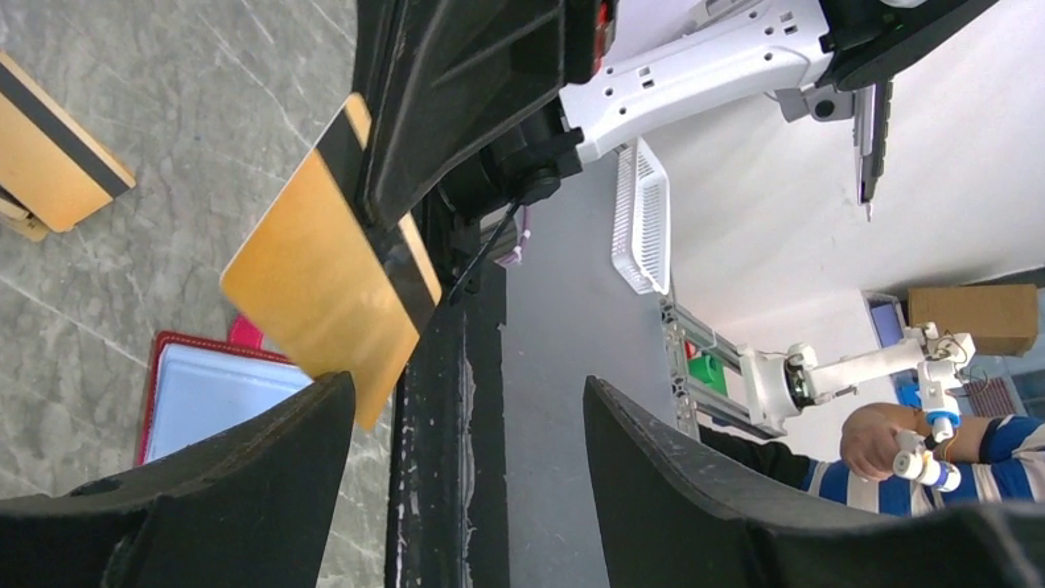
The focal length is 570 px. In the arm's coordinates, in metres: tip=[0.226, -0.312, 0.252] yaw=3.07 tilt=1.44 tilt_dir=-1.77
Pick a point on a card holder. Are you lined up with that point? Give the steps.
Card holder: at (219, 398)
Spot straight below the gripper: (386, 416)
Offset right in the image ≈ 0.019 m (measured in the arm's xy plane; from this camera angle, the point appears left of the landing spot)
Offset up in the image ≈ 0.060 m
Image right, in the arm's axes = (cos(yaw), sin(yaw)) = (cos(3.07), sin(3.07)) = (-0.997, 0.072)
Image up, in the arm's axes = (-sin(yaw), cos(yaw)) = (-0.072, -0.997)
Move = offset right × image right + offset up × image up = 0.019 × (-0.997, 0.072) + 0.060 × (-0.072, -0.997) = (-0.023, -0.058) m
New position = tip + move = (0.226, -0.312) + (-0.023, -0.058) = (0.203, -0.370) m
Distance to move = √((-0.023)² + (-0.058)²) = 0.062 m
Lined up (within 0.02 m)? 0.062 ≥ 0.02, so no
